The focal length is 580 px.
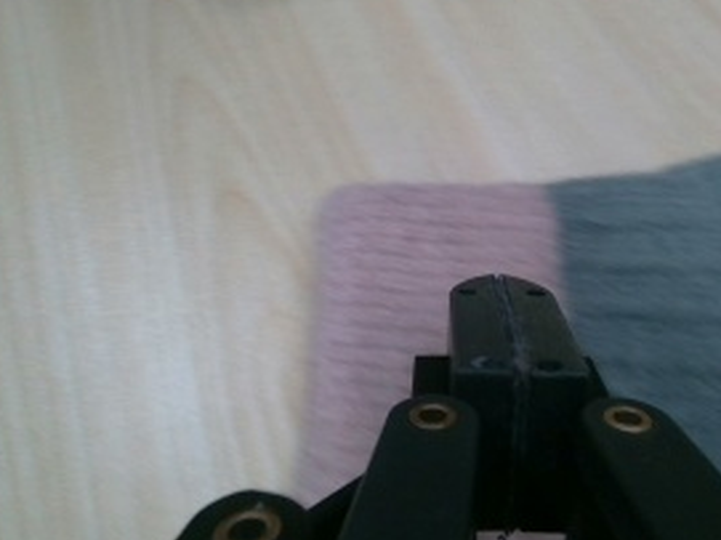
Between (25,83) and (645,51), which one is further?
(25,83)

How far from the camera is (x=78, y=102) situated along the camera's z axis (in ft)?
0.59

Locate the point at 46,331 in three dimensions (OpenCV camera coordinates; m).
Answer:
(-0.074, 0.015, 0.148)

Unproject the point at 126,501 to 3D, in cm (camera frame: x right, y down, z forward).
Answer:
(-4.8, 4.9, 12.8)

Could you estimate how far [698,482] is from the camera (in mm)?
55

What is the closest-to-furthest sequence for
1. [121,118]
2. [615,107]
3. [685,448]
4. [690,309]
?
[685,448] → [690,309] → [615,107] → [121,118]

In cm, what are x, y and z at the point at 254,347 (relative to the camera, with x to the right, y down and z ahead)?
(-2.4, 1.8, 13.8)

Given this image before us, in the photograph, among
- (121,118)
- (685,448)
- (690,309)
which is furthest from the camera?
(121,118)

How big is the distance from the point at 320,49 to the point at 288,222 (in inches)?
2.34

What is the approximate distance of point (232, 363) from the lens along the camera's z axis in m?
0.14

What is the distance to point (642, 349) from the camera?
0.12 metres

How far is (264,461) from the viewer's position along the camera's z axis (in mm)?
127

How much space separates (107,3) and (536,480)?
7.70 inches

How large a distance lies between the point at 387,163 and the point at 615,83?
0.07 m

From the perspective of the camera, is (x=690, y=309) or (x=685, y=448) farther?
(x=690, y=309)

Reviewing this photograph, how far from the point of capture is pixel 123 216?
0.16 meters

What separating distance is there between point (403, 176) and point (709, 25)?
10.6cm

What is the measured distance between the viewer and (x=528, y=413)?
74 millimetres

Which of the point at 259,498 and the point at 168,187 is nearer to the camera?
the point at 259,498

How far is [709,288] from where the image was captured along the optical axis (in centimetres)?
12.8

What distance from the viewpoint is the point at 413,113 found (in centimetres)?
16.1

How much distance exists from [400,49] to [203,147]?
0.06 m

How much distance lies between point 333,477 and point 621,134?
0.374 feet
